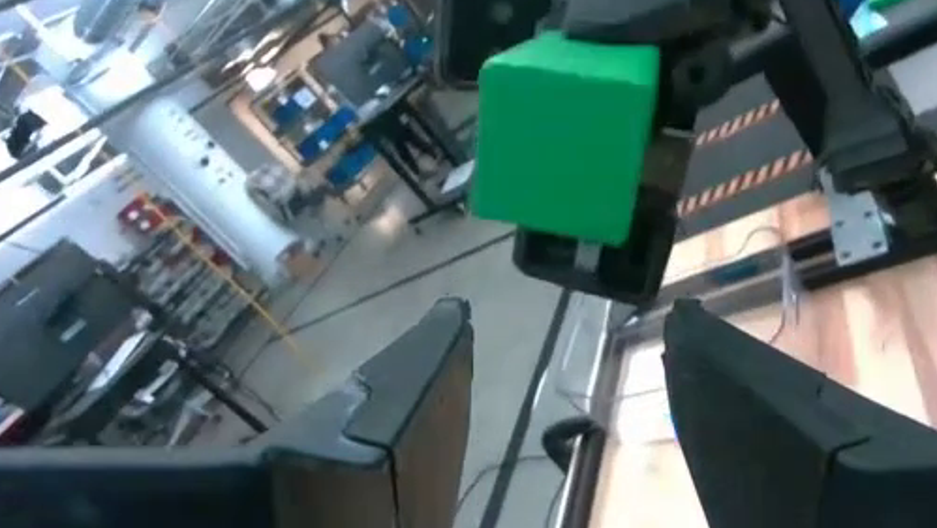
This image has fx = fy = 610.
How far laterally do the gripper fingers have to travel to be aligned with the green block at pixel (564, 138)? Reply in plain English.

0.2 cm to the left or so.

